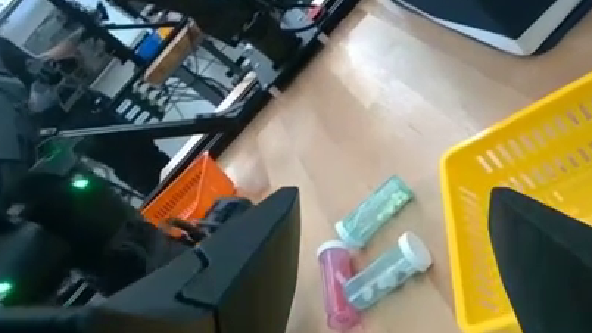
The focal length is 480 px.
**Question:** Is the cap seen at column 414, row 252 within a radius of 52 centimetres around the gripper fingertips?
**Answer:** Yes.

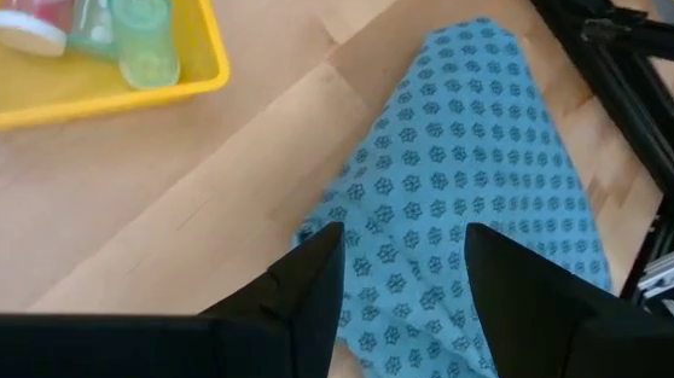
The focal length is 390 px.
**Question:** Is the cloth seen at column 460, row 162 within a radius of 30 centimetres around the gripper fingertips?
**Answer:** Yes.

